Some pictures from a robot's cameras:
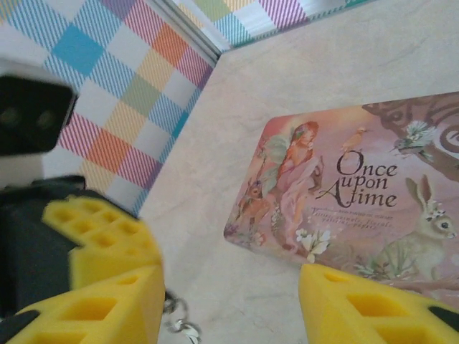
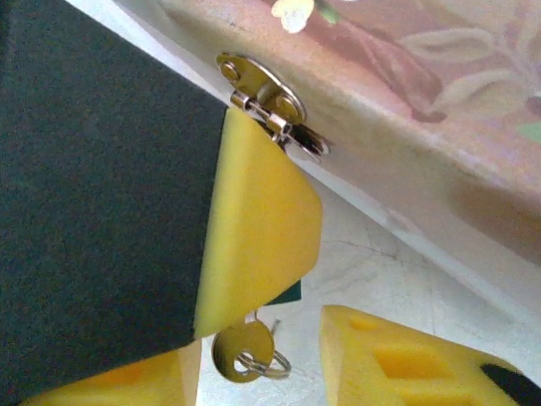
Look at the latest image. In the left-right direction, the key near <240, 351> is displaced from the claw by 4 mm to the left.
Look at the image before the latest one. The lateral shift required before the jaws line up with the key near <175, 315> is 86 mm to the left.
